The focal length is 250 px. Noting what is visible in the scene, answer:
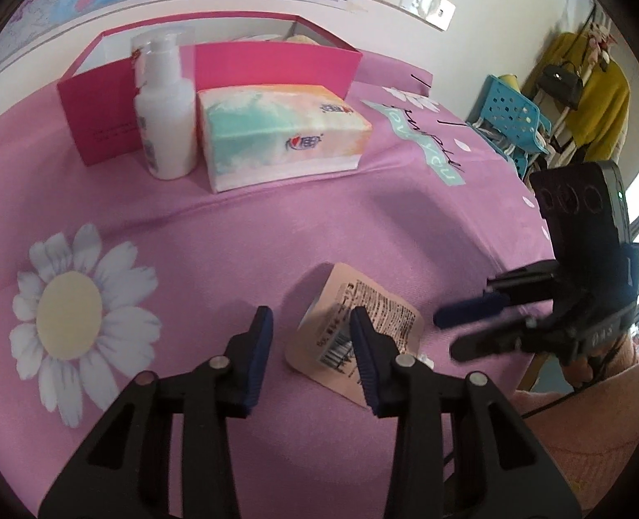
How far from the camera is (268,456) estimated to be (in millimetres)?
96

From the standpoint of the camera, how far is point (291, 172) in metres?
0.180

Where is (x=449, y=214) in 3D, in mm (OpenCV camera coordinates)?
(133, -45, 230)

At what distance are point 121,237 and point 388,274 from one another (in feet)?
0.608

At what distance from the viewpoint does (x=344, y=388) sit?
125 millimetres

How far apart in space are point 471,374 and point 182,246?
0.163 metres

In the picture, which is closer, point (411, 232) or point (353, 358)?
point (353, 358)

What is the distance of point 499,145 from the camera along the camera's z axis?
25.38 inches

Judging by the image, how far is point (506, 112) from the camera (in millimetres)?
553

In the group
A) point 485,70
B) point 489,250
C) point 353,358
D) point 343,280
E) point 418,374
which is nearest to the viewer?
point 418,374

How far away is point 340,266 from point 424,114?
0.357m

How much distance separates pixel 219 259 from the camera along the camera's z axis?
14.5cm

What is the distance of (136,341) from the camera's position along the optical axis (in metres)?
0.106

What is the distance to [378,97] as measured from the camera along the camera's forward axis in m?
0.353

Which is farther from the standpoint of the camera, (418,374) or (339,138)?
(339,138)

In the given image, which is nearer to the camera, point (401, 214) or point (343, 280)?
point (343, 280)

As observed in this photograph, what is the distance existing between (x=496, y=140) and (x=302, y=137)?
86.0 cm

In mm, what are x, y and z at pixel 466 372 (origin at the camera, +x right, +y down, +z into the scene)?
(105, 81, 146)

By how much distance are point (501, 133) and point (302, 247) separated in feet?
2.907

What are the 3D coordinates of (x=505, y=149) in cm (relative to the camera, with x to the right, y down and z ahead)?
(63.8, -36.5, 63.1)

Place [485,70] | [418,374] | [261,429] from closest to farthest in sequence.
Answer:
[418,374], [261,429], [485,70]

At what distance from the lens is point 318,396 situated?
0.120 meters

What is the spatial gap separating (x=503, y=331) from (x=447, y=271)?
88 millimetres
